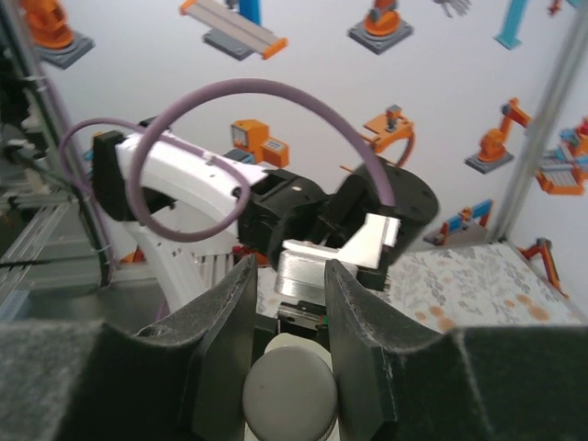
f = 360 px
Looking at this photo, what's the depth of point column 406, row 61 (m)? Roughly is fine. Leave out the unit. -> 0.71
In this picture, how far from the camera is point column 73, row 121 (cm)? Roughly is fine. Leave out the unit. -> 69
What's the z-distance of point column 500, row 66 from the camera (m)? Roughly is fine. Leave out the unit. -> 0.74
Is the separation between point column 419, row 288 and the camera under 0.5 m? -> no
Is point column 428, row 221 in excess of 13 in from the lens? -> no
